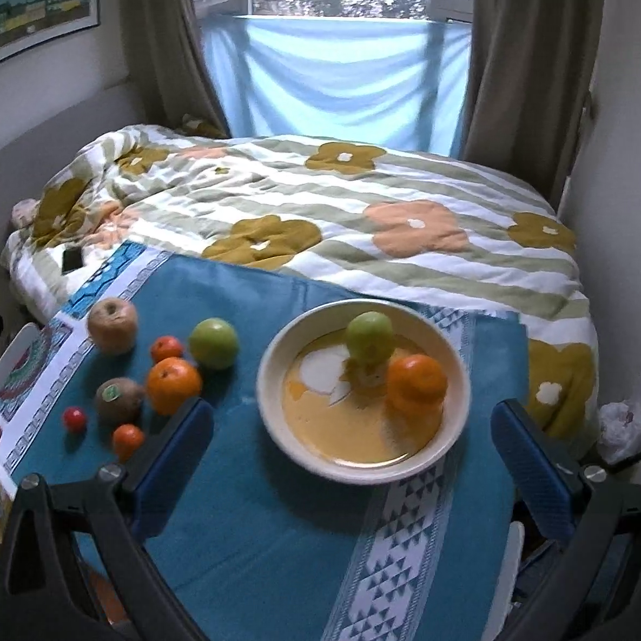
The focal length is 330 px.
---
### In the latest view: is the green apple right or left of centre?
left

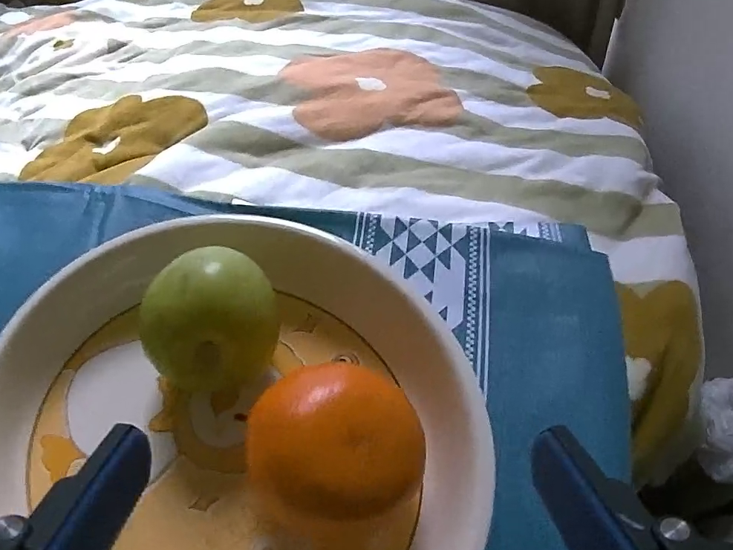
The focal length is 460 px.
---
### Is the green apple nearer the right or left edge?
left

